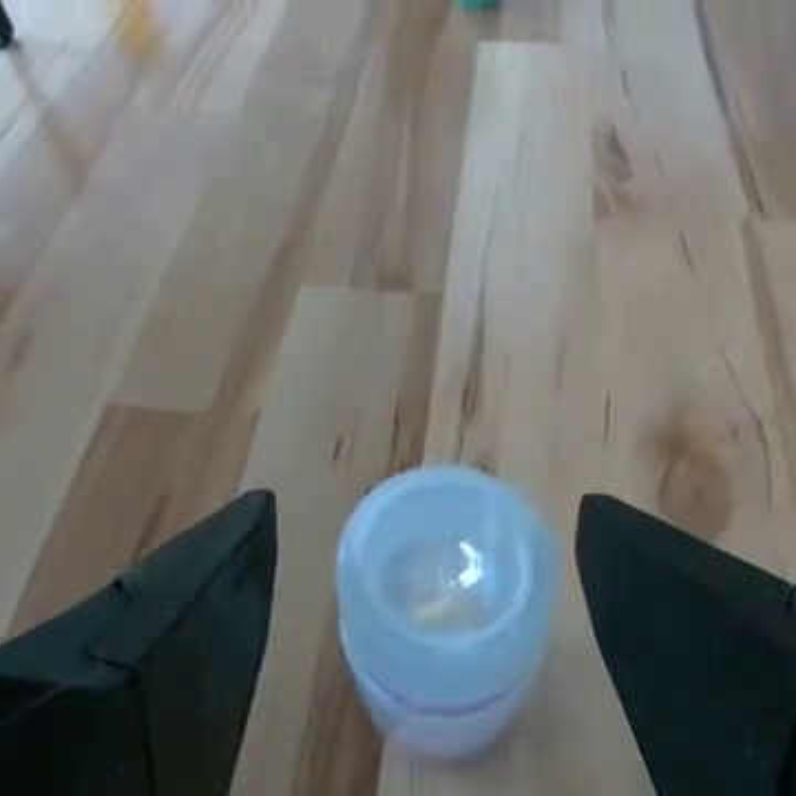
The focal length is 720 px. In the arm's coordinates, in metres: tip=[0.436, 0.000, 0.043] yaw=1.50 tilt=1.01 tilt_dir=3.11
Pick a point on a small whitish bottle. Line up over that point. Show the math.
Small whitish bottle: pixel (443, 595)
Spot straight below the gripper: (443, 529)
Error right in the image ≈ 0.000 m
Error up in the image ≈ -0.011 m
Image right, in the arm's axes = (cos(yaw), sin(yaw)) = (cos(1.50), sin(1.50)) = (0.071, 0.997)
Image up, in the arm's axes = (-sin(yaw), cos(yaw)) = (-0.997, 0.071)
Move = error right × image right + error up × image up = 0.000 × (0.071, 0.997) + (-0.011) × (-0.997, 0.071) = (0.011, -0.001) m
New position = tip + move = (0.436, 0.000) + (0.011, -0.001) = (0.447, -0.001) m
Length of the move = √(0.011² + (-0.001)²) = 0.011 m
Already lined up (within 0.02 m)? 0.011 < 0.02, so yes
